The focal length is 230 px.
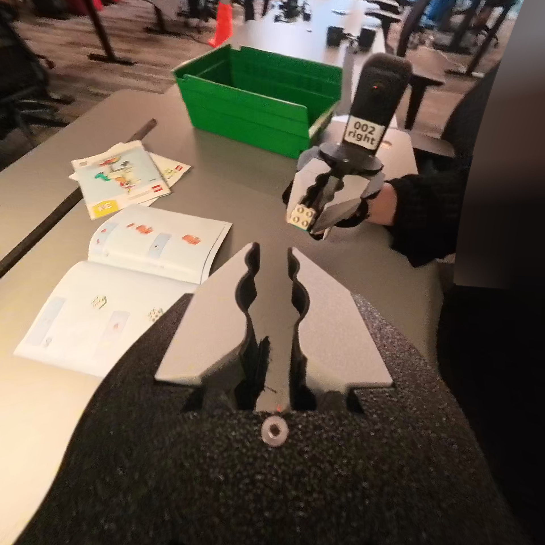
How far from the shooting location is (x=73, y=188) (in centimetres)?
39.7

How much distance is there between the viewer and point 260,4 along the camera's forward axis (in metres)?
3.908

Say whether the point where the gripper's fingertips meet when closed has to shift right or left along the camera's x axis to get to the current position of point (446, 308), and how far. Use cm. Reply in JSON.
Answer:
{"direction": "right", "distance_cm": 22.4}

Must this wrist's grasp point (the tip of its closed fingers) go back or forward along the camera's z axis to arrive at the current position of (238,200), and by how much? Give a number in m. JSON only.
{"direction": "forward", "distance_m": 0.249}

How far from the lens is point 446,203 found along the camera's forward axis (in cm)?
32.0

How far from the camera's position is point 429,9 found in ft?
13.002

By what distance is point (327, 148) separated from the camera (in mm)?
261

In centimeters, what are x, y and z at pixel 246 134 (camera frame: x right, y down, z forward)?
(-5.4, -28.7, 47.6)

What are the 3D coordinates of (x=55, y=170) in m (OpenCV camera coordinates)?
(-0.397, -0.187, 0.419)

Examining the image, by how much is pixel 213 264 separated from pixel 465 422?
306 mm

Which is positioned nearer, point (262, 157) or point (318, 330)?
point (318, 330)

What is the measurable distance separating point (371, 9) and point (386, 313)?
88.88 inches

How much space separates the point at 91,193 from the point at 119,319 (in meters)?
0.261

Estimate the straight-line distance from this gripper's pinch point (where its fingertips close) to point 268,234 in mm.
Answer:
214

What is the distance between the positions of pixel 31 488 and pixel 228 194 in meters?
0.407

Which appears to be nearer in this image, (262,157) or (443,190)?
(443,190)

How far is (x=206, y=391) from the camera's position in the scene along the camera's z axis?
0.205 feet

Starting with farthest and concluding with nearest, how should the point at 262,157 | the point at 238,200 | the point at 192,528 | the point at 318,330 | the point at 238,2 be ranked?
the point at 238,2 > the point at 262,157 > the point at 238,200 > the point at 318,330 > the point at 192,528

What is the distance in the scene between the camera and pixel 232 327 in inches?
3.13

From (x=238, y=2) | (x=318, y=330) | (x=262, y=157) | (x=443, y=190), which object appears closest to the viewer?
(x=318, y=330)

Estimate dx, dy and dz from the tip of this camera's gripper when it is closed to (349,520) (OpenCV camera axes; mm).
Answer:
(13, 57, -113)

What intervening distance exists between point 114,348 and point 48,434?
85 millimetres

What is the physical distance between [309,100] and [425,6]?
6.073ft

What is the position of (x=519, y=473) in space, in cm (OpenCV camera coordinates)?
(20.6, 16.7, 19.1)

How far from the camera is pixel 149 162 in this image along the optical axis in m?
0.430

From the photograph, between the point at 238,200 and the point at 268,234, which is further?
the point at 238,200

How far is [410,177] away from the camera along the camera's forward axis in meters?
0.340
